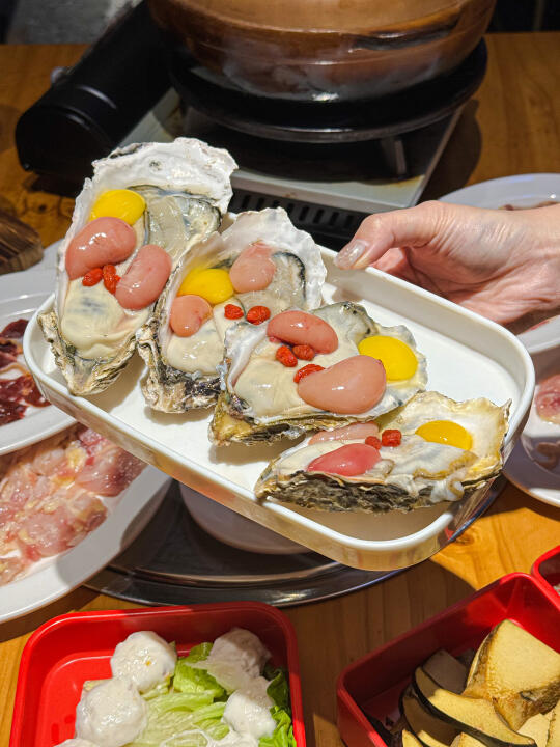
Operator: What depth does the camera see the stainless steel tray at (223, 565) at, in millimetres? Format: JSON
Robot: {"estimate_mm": 731}
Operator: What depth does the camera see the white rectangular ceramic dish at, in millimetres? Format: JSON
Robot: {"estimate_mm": 577}
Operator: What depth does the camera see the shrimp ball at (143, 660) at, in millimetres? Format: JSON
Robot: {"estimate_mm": 673}
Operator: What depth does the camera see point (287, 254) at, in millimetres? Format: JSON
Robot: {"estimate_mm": 630}
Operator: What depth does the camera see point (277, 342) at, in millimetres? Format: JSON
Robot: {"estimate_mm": 600}
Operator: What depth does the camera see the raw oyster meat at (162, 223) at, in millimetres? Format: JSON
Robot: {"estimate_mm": 648}
